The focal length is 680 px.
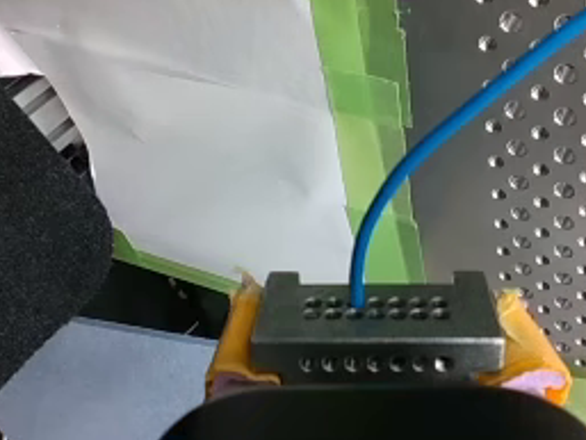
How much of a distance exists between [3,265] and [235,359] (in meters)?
0.463

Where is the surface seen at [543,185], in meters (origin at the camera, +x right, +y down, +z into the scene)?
(0.110, -0.015, 0.294)

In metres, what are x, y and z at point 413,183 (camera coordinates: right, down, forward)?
(0.060, -0.018, 0.340)

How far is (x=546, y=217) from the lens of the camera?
1.005ft

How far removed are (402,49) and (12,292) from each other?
38.6 centimetres

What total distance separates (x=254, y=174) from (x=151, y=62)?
0.087 m

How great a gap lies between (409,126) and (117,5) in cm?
18.5

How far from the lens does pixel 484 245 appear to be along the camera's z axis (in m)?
0.343

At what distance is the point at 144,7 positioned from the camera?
14.78 inches

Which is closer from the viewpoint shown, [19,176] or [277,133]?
[277,133]

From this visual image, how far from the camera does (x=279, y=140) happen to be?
0.378 meters

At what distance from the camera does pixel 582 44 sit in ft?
0.779

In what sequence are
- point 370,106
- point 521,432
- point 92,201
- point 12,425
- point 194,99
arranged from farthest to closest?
point 12,425
point 92,201
point 194,99
point 370,106
point 521,432

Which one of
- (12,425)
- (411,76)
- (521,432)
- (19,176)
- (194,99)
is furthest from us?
(12,425)

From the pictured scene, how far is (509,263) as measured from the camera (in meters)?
0.344

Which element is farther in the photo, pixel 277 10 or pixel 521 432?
pixel 277 10

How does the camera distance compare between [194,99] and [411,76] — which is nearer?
[411,76]

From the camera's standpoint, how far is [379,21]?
0.279 meters

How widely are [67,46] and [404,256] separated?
25.8cm

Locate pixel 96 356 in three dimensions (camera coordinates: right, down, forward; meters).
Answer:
(-0.164, 0.115, 0.602)

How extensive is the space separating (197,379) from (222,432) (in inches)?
19.35

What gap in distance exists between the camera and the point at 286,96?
34.8 centimetres

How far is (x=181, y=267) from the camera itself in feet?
1.882
